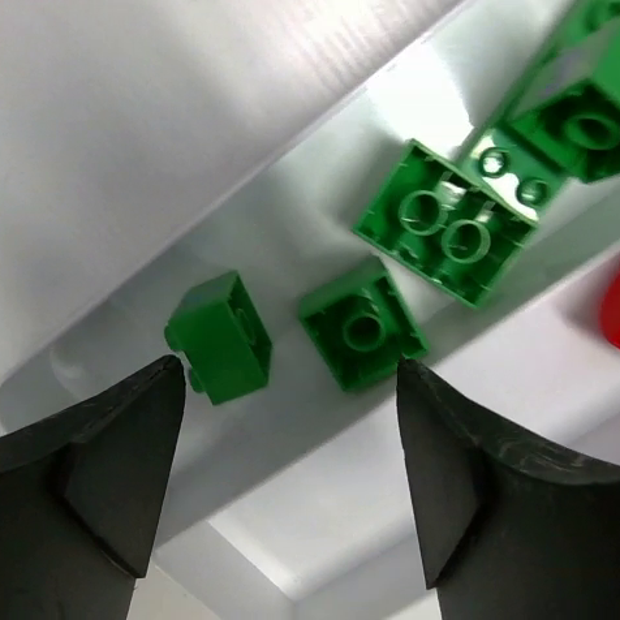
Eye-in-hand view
Question: If paint floods the photo upward from the bottom, does the small green brick @ [442, 225] stay clear of it longer than the green lego @ [358, 321]?
Answer: Yes.

Question: In OpenGL-style texture coordinates with v = 0 at the bottom of the image, which has the greater v, the small green brick @ [442, 225] or the green lego @ [358, 321]?
Answer: The small green brick.

